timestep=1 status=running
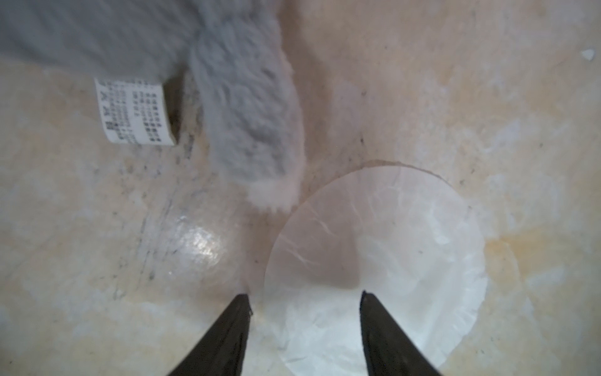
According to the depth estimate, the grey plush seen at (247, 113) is 5.4 centimetres from the camera.
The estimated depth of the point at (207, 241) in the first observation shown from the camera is 9.6 centimetres.
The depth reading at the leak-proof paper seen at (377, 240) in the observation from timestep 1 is 10.4 centimetres.
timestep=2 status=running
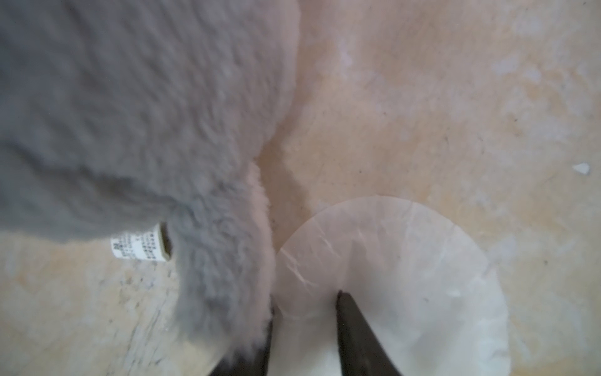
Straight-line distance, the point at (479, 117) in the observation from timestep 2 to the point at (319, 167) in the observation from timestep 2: 6.9 centimetres.
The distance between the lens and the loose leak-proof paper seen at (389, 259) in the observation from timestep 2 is 8.6 centimetres.
